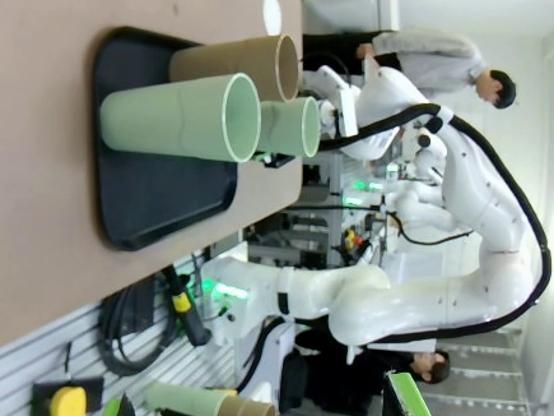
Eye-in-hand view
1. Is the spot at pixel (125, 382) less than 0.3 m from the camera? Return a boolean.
false
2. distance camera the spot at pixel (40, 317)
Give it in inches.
16.1 in
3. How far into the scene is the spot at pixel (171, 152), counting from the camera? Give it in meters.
0.460 m
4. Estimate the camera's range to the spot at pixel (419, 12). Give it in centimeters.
403.0 cm
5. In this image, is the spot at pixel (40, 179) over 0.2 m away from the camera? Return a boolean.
true
